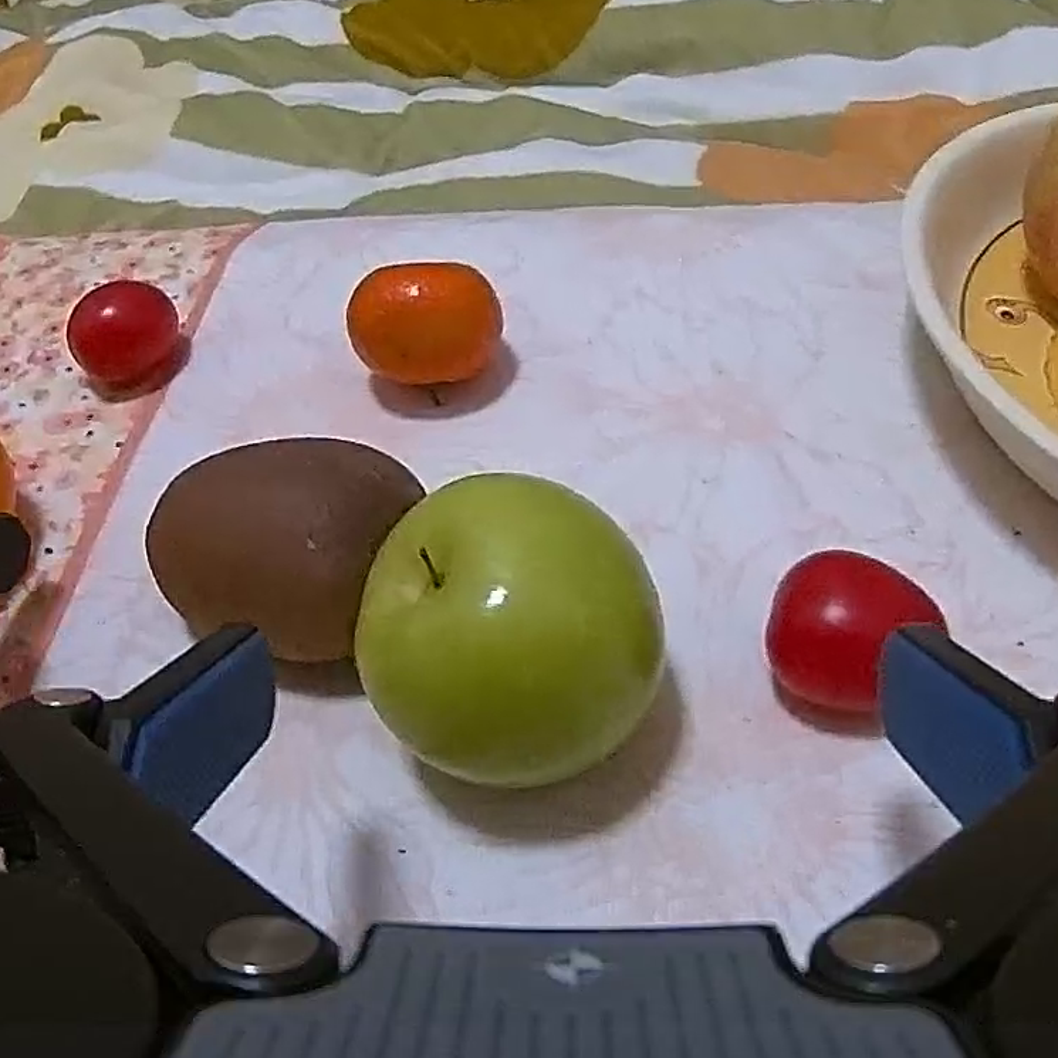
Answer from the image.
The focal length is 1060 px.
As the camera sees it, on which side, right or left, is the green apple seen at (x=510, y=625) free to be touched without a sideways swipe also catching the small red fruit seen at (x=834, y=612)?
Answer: left
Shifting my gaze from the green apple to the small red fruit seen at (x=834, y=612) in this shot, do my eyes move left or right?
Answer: right
